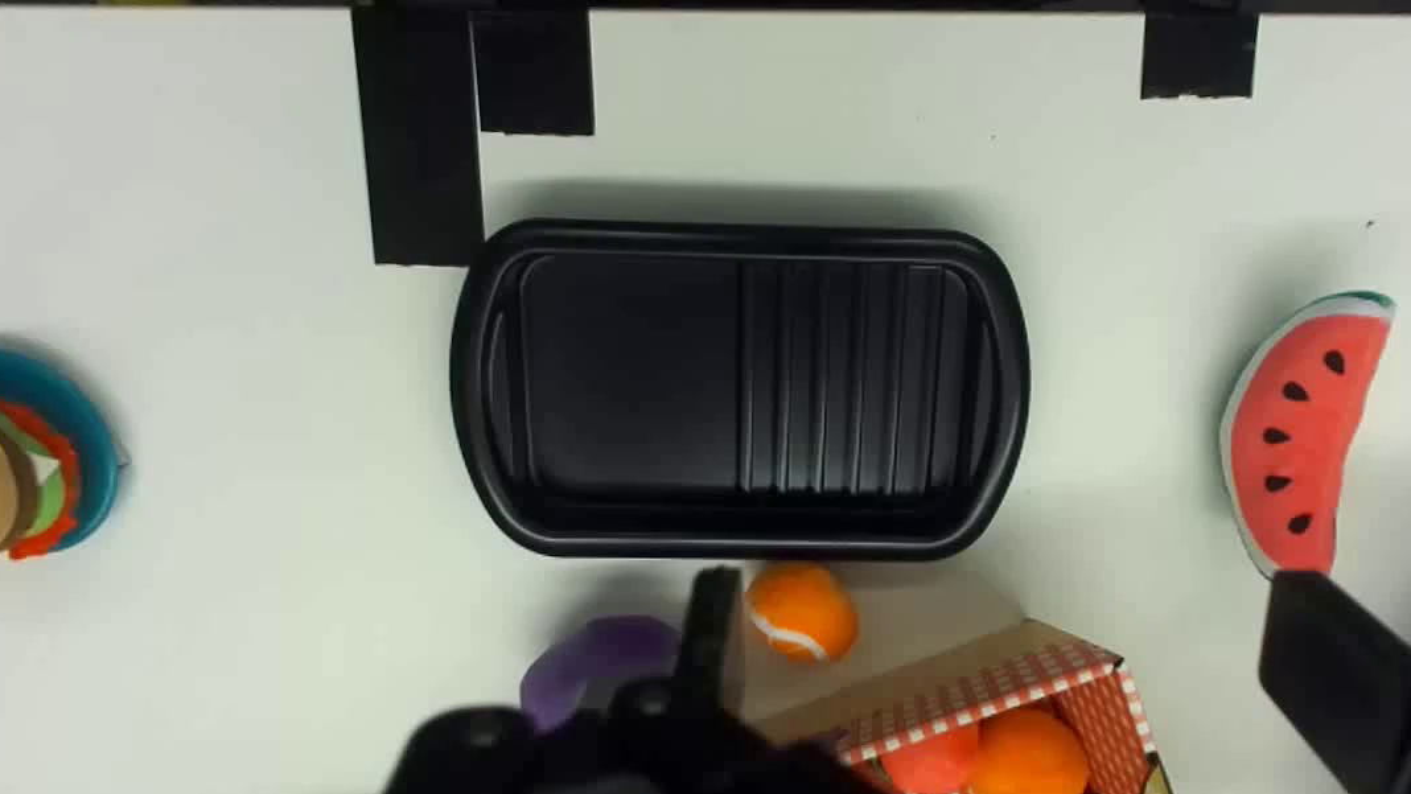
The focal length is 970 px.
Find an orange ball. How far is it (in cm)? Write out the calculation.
Pixel: (802, 612)
Opposite edges: (801, 564), (801, 661)
Apparent size = 661 - 564 = 97 px
Actual size ≈ 4.5 cm
Depth = focal length * actual size / apparent size = 970 * 4.5 / 97 = 45.0 cm
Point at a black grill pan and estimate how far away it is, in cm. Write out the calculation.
Pixel: (743, 385)
Opposite edges: (450, 385), (1029, 401)
Apparent size = sqrt((1029 - 450)^2 + (401 - 385)^2) = 579 px
Actual size ≈ 25.9 cm
Depth = focal length * actual size / apparent size = 970 * 25.9 / 579 = 43.4 cm
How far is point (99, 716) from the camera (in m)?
0.500
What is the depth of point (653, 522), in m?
0.461
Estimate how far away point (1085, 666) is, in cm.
40.5
